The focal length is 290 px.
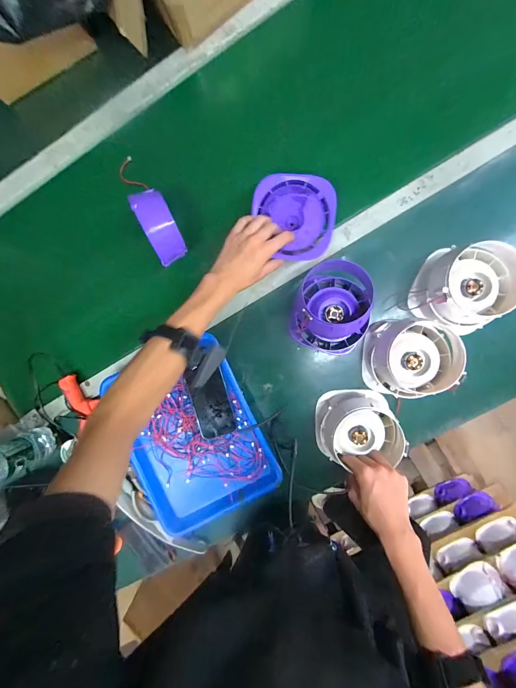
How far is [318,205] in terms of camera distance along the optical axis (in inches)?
19.14

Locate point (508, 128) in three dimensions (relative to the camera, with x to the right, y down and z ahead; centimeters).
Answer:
(42.9, -36.9, 49.0)

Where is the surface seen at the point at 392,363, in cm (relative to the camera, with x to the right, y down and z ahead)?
(23.9, 3.5, 50.8)

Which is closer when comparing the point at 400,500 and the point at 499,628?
the point at 400,500

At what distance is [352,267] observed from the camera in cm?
47.6

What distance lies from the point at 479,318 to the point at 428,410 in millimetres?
185

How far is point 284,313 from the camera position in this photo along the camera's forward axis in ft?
1.855

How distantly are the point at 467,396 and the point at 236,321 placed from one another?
0.458m

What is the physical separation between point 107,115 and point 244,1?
0.315 m

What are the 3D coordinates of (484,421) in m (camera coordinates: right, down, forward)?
(0.914, 0.312, 1.155)

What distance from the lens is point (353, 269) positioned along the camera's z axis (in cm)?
47.7

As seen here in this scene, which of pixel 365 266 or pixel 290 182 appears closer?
pixel 290 182

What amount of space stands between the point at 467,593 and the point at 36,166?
1480mm

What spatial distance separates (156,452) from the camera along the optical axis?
0.570 m

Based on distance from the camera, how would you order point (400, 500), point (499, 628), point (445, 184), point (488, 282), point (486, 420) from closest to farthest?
point (400, 500) → point (488, 282) → point (445, 184) → point (499, 628) → point (486, 420)

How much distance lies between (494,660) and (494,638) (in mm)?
47

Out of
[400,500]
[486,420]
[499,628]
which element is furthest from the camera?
[486,420]

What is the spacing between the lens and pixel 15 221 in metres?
0.597

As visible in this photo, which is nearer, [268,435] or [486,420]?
[268,435]

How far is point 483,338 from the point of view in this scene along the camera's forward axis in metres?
0.515

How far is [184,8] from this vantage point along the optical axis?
1.537 ft

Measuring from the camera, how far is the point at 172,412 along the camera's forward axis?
0.564 metres

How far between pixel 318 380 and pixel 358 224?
11.87 inches
